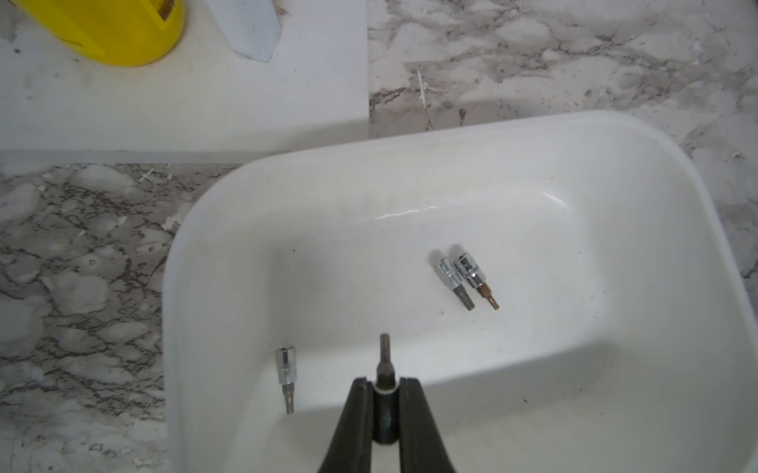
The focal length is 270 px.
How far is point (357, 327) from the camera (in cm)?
16.3
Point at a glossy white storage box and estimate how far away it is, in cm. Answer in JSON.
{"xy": [606, 375], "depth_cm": 17.3}
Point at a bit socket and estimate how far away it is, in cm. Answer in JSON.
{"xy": [454, 281], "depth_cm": 16.5}
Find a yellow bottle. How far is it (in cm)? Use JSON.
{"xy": [117, 32], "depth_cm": 14.0}
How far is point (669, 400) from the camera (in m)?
0.139
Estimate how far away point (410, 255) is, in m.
0.172
